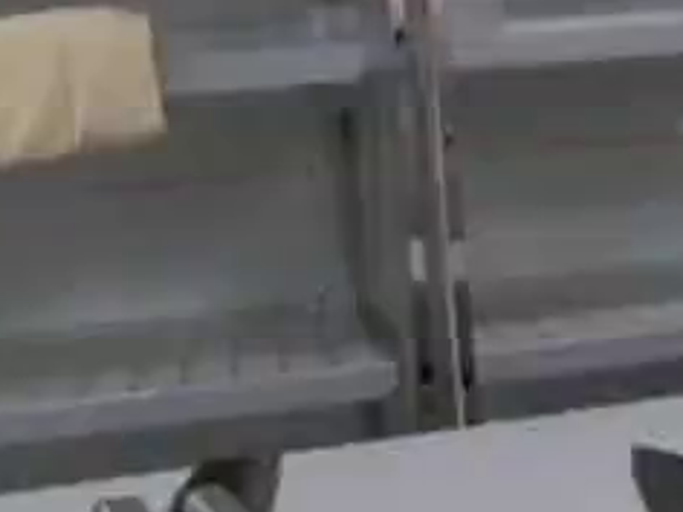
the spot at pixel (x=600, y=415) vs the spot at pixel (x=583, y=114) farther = The spot at pixel (x=583, y=114).
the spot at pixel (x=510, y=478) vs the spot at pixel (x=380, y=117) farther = The spot at pixel (x=380, y=117).
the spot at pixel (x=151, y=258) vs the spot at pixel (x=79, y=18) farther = The spot at pixel (x=151, y=258).
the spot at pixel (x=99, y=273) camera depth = 142 centimeters.
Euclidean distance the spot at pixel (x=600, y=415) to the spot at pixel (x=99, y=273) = 95 centimeters.
